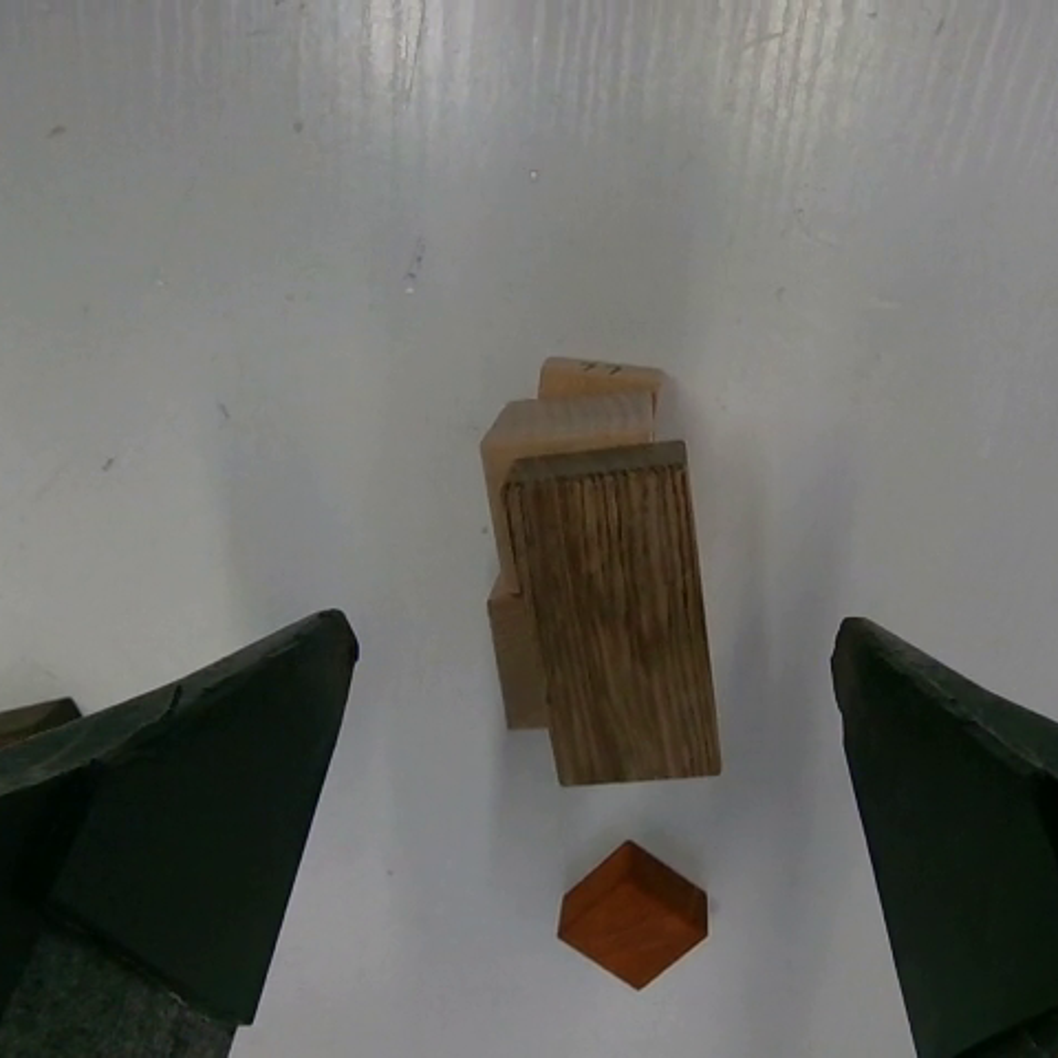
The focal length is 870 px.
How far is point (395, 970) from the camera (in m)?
0.260
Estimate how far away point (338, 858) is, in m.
0.244
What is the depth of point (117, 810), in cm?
8.1
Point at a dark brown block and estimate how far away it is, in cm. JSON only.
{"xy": [12, 721], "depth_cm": 22.3}
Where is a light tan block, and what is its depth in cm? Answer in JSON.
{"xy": [510, 622], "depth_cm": 15.0}
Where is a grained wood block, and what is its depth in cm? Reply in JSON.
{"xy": [598, 519], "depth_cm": 13.7}
